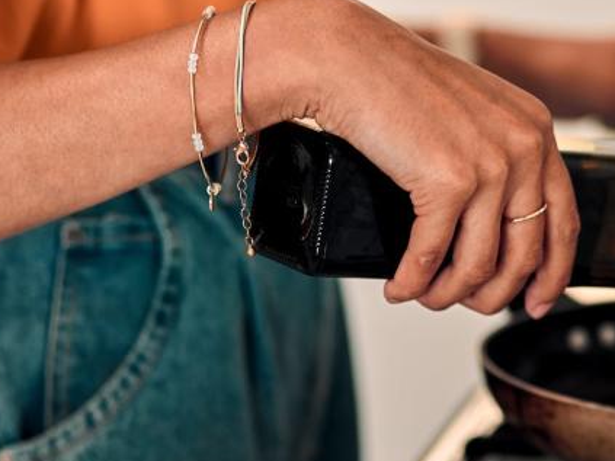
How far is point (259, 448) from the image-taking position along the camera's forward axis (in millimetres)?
1113

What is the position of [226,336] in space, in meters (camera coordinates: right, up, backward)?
(-0.05, -0.06, -1.06)

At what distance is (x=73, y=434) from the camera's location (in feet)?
3.37

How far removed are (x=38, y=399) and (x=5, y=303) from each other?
59mm

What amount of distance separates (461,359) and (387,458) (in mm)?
222

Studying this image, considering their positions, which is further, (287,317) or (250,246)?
(287,317)

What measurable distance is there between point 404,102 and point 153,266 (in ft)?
1.10

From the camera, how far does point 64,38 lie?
1018 millimetres

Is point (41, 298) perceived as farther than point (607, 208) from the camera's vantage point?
Yes

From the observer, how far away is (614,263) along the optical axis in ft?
2.63

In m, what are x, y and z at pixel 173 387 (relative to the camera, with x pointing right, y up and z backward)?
(-0.08, -0.09, -1.05)

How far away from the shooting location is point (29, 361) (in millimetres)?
1028

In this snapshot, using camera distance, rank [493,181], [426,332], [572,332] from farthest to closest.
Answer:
[426,332] → [572,332] → [493,181]

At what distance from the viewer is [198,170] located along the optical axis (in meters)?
1.07

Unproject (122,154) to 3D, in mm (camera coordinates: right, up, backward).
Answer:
(-86, 35, -825)

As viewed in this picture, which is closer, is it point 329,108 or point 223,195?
point 329,108

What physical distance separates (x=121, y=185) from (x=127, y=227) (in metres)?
0.20

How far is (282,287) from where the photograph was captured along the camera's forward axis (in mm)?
1113

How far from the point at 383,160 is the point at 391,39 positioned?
0.18ft

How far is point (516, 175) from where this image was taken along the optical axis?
2.44 ft

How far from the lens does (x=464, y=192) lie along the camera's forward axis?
2.41 ft

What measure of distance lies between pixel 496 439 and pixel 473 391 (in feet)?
0.43

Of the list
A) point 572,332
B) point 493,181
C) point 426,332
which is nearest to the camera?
point 493,181
